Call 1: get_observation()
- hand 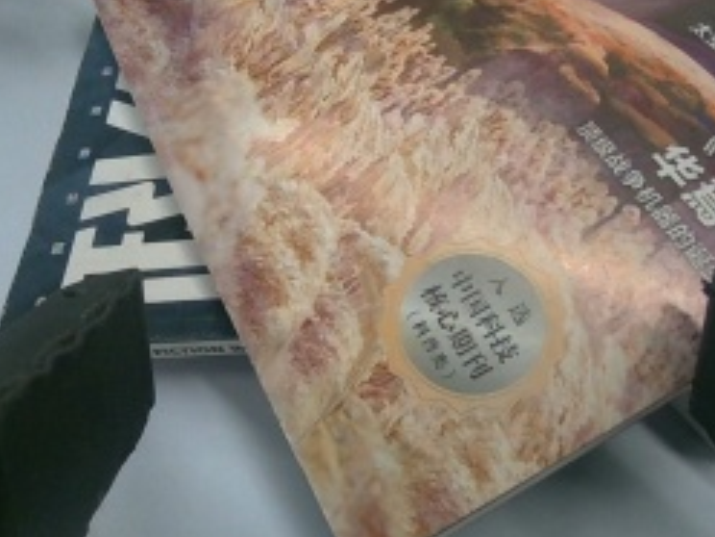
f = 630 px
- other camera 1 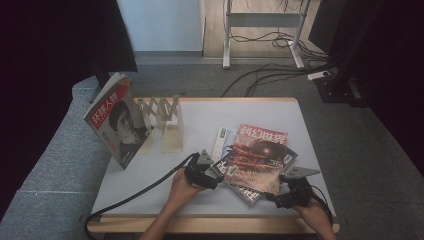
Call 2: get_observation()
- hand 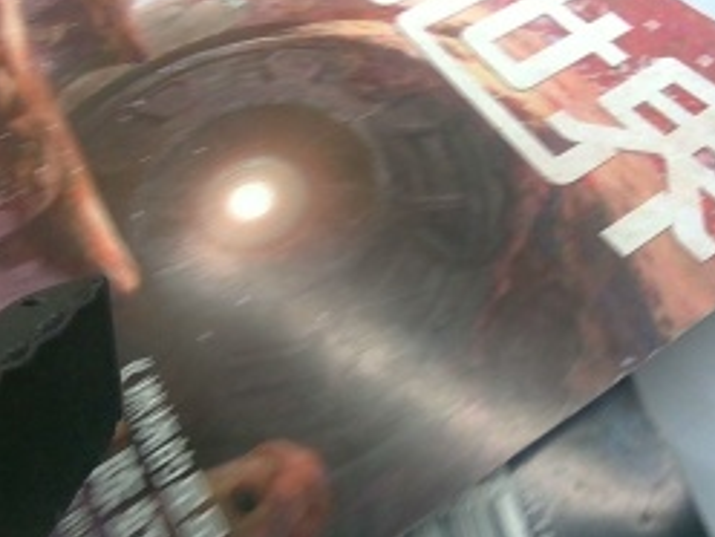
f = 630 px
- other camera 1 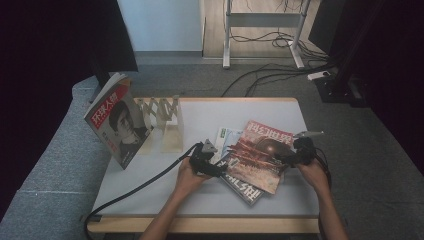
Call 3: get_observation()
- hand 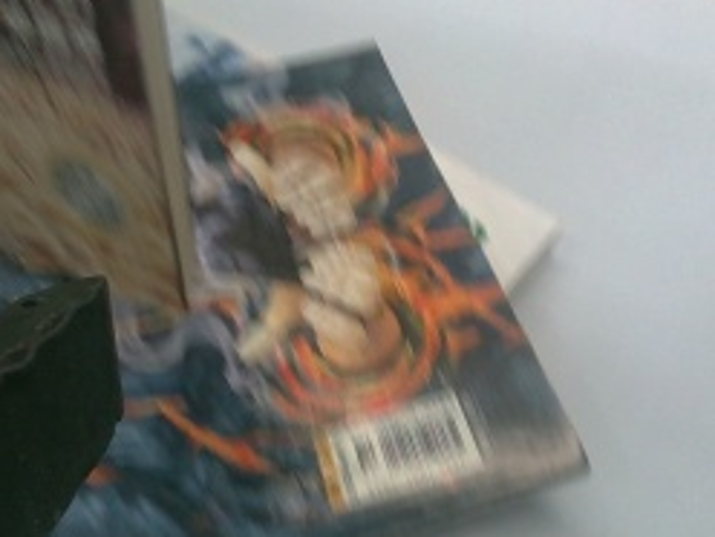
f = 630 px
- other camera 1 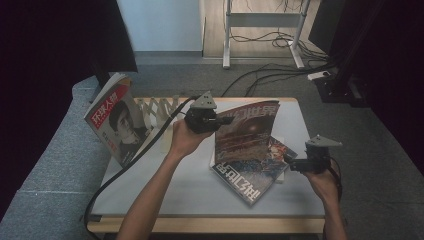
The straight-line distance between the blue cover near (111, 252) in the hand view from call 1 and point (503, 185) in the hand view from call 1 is 8 centimeters.
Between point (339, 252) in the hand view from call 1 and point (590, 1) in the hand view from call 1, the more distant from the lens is point (590, 1) in the hand view from call 1.
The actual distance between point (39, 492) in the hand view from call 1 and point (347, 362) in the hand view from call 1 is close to 5 centimeters.
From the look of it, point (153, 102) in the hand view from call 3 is 13 centimeters from the camera.
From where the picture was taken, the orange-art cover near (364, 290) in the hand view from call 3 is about 19 centimeters away.
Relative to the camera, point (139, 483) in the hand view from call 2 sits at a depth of 10 centimeters.
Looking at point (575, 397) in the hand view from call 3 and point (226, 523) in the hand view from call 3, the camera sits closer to point (226, 523) in the hand view from call 3.
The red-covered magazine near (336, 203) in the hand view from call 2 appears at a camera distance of 13 centimeters.
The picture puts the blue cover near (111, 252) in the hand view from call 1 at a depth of 13 centimeters.
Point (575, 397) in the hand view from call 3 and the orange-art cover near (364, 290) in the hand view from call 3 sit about 8 centimeters from each other.
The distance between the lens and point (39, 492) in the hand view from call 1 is 7 centimeters.
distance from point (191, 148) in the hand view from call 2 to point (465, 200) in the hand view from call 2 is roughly 6 centimeters
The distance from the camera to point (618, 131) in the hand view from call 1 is 11 centimeters.
